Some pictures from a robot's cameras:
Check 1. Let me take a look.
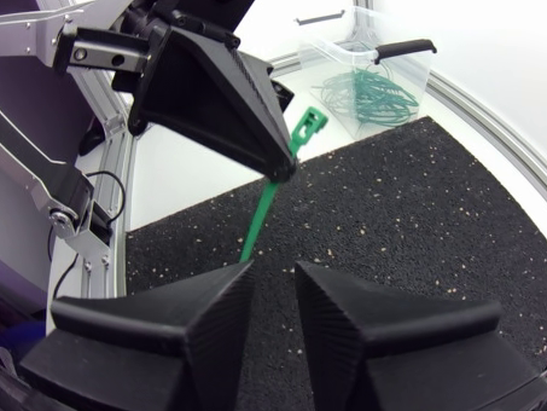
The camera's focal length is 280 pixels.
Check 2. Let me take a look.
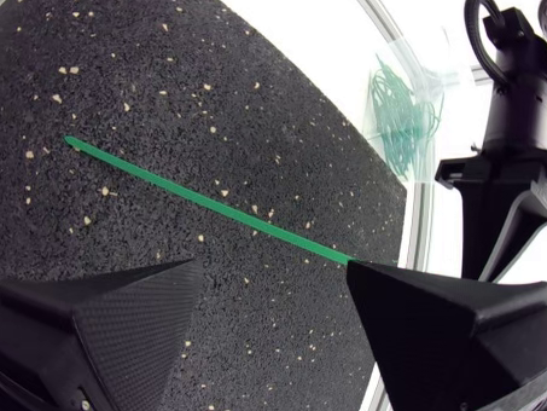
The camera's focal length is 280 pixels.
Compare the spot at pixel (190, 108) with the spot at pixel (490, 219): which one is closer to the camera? The spot at pixel (490, 219).
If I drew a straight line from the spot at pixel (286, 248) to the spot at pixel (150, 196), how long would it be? 13.3 cm.
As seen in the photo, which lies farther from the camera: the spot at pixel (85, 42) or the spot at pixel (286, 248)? The spot at pixel (286, 248).
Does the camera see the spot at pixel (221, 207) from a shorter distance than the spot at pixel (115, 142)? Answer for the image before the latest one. Yes.
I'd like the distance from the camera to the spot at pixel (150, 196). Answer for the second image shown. 16.9 cm.
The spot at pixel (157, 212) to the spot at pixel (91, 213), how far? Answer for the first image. 12.4 cm.
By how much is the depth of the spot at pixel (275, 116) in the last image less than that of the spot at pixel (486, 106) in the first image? 14.8 cm.
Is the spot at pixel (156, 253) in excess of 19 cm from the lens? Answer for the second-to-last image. Yes.
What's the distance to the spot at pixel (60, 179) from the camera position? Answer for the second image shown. 12.8 cm.
